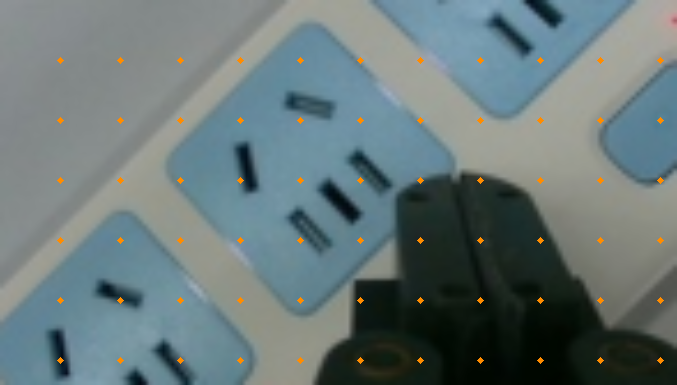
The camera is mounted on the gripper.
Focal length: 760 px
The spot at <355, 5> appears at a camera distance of 11.8 centimetres.
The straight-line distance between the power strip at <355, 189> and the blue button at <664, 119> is 4.7 centimetres.
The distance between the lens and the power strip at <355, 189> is 11.5 centimetres.
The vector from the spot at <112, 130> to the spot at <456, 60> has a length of 7.9 centimetres.
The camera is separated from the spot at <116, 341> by 12.1 centimetres.
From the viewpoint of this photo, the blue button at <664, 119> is 10.6 centimetres away.
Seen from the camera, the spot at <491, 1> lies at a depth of 11.4 centimetres.
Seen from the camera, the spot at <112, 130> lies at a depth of 15.9 centimetres.
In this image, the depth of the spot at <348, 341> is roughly 7.2 centimetres.
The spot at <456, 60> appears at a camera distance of 11.4 centimetres.
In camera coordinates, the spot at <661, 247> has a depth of 10.5 centimetres.
